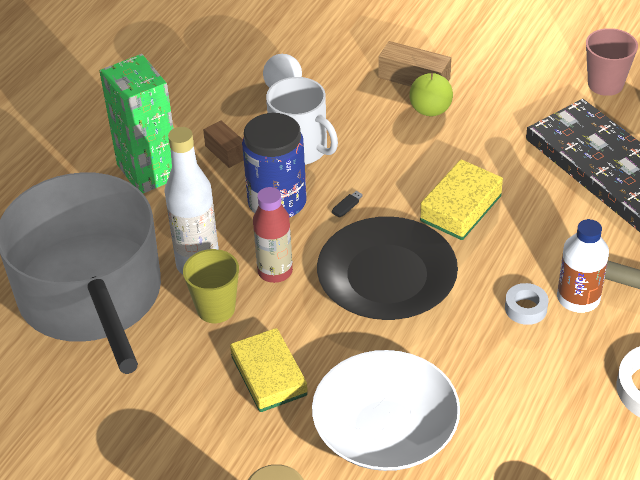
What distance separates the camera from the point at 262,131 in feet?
5.999

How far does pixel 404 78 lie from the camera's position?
2087 millimetres

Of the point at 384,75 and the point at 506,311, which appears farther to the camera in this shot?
the point at 384,75

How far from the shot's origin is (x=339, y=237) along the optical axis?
1.852 meters

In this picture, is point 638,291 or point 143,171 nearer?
point 638,291

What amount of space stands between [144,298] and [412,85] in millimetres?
542

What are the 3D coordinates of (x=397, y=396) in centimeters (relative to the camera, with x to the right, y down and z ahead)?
(9.6, 19.3, 167.7)

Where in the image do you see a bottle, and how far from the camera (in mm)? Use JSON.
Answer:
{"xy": [188, 200], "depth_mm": 1728}

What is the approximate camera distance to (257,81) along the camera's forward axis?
2.113 meters

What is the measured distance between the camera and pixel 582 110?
2005 millimetres

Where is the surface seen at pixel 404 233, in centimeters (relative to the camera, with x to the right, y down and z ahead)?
(11.6, -0.9, 186.0)

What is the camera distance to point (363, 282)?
181.0 centimetres

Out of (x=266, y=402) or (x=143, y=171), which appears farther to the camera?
(x=143, y=171)

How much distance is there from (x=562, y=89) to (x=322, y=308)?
22.36 inches

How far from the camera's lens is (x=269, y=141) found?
1.814 meters

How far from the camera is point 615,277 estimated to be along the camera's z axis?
1.787 meters

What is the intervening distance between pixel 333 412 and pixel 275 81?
1.997 feet

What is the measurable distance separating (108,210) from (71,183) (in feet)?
0.215

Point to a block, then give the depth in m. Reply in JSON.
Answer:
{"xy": [410, 63], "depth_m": 2.065}
